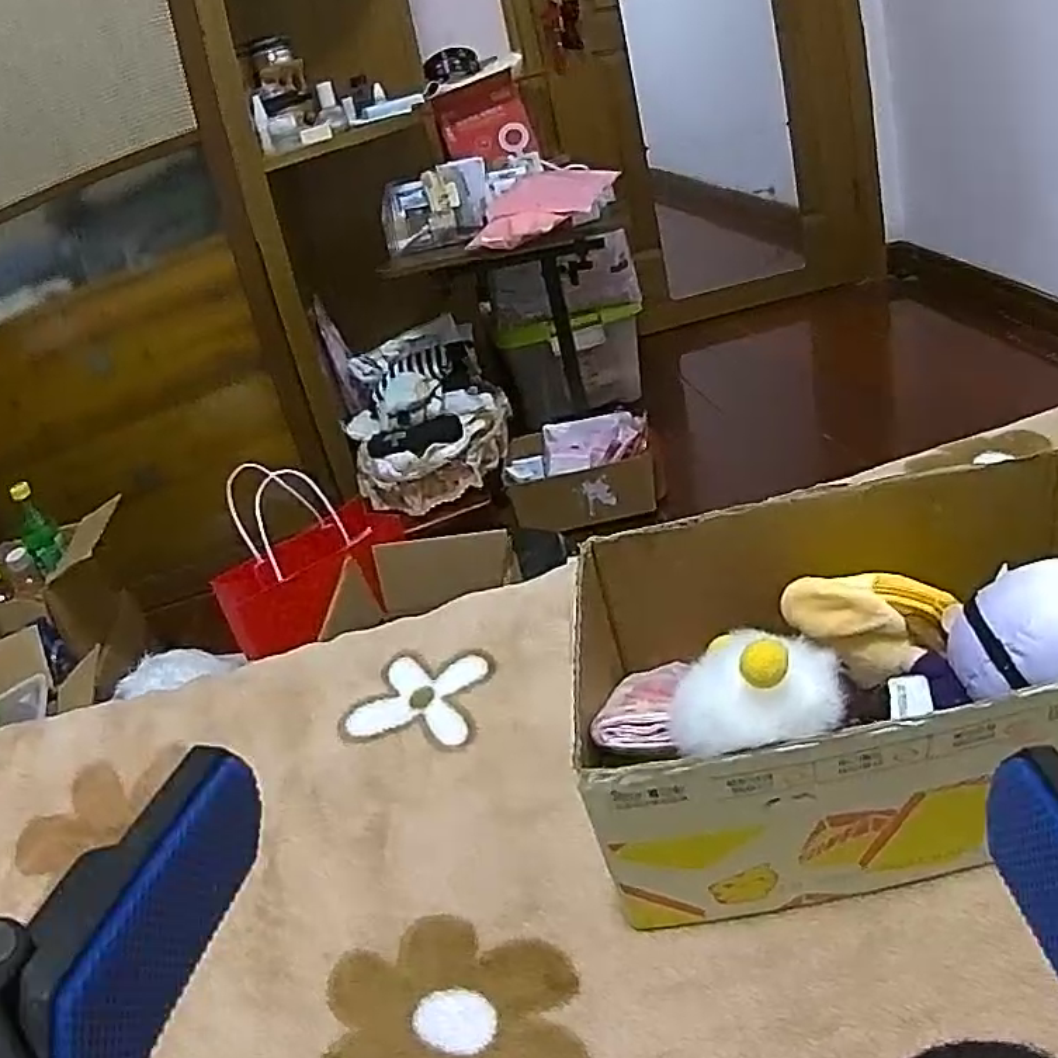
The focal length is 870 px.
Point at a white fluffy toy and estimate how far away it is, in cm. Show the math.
Pixel: (765, 699)
Edges: (671, 704), (841, 671)
Span in the image = √((841 − 671)² + (704 − 671)²) = 173 px
Actual span ≈ 5.9 cm
Depth = focal length × actual span / span in the image = 870 × 5.9 / 173 = 29.7 cm
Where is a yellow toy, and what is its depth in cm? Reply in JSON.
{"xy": [863, 621], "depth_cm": 35.3}
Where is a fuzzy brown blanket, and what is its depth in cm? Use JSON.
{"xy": [498, 853], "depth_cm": 38.5}
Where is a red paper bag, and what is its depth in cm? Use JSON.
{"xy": [287, 586], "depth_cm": 91.1}
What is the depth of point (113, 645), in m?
1.089
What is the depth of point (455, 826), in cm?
40.3
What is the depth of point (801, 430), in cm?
166.3
